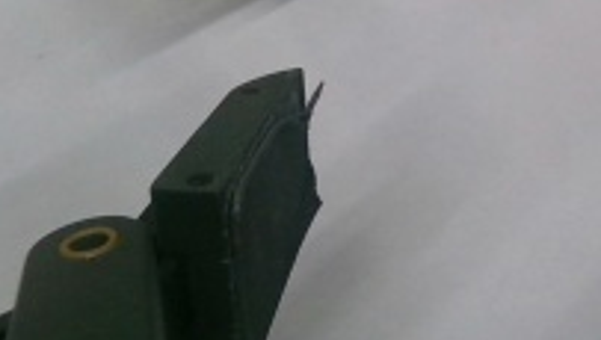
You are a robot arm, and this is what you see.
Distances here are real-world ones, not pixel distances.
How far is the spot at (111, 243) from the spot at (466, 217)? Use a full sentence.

The segment joining the spot at (111, 243) and the spot at (466, 217) has a length of 9.8 cm.

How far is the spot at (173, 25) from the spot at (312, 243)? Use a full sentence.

The segment joining the spot at (173, 25) and the spot at (312, 243) has a length of 6.4 cm.

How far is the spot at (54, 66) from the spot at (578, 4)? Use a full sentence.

The segment joining the spot at (54, 66) and the spot at (578, 4) has a length of 14.6 cm.

